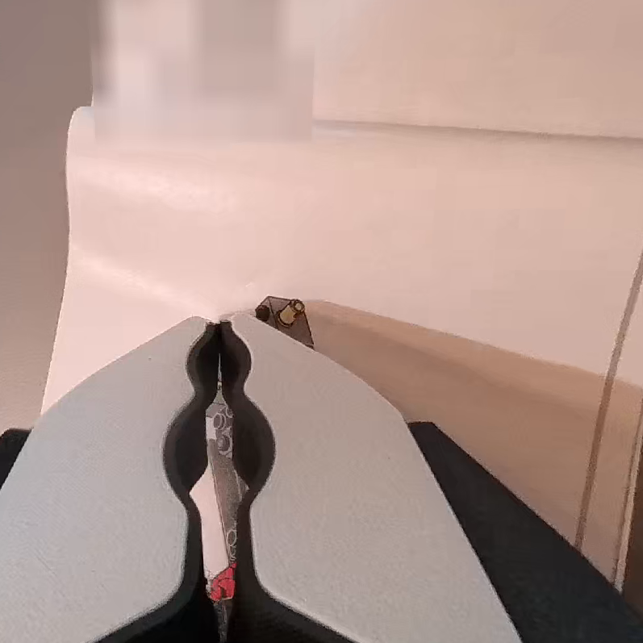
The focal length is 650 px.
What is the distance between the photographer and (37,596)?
0.065 m

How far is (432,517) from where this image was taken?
0.082 meters

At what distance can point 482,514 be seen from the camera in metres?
0.084

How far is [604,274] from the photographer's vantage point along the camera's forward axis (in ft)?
0.446
